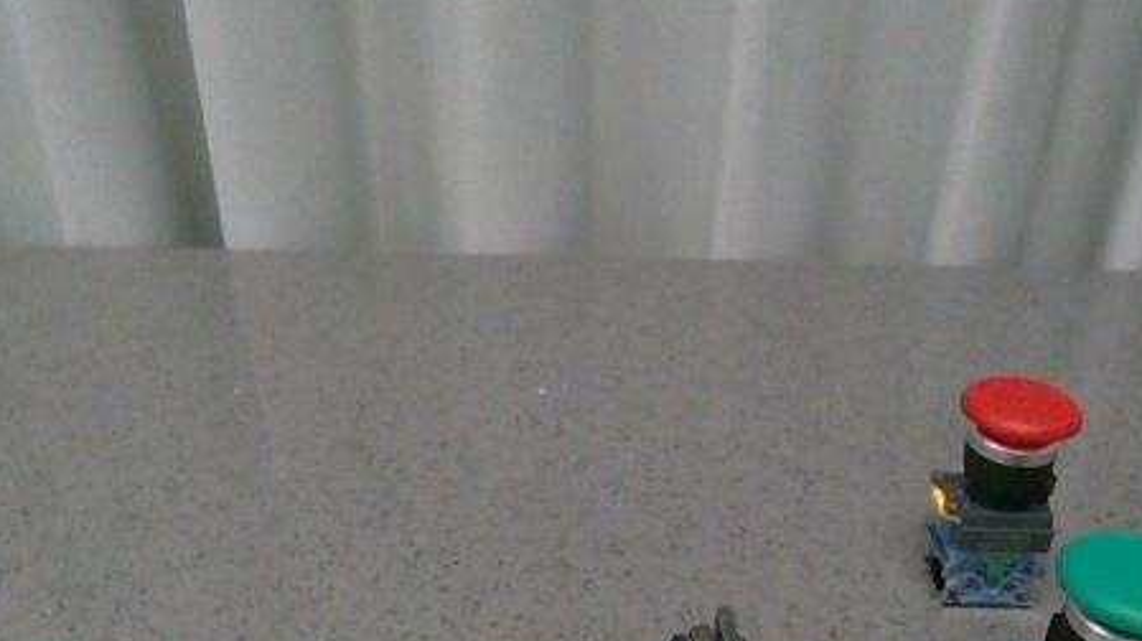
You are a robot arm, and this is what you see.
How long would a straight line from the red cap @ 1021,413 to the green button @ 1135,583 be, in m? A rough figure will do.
0.09m
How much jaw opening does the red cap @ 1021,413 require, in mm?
36mm
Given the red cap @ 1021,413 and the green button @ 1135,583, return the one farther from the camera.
The red cap
